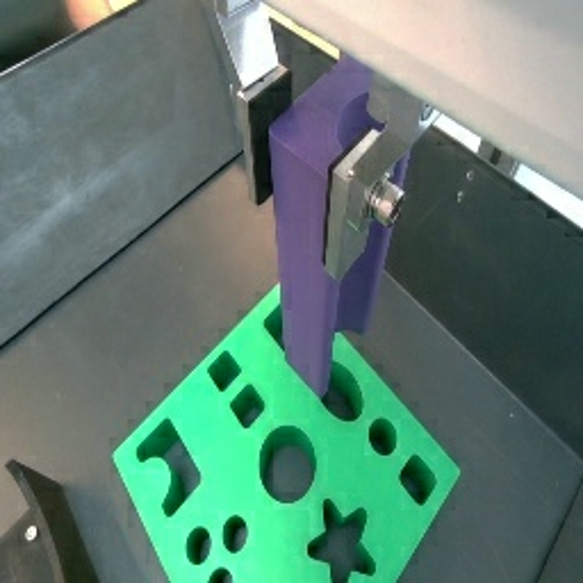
Find the depth of pixel column 140, row 370. Report lengths in inches.
about 16.7 inches
What's the distance from my viewpoint to pixel column 30, row 333 (inches)?
about 17.8 inches
Give me the direct distance from pixel column 310, row 401 to pixel column 427, row 388. Report lengths in inches.
about 5.7 inches
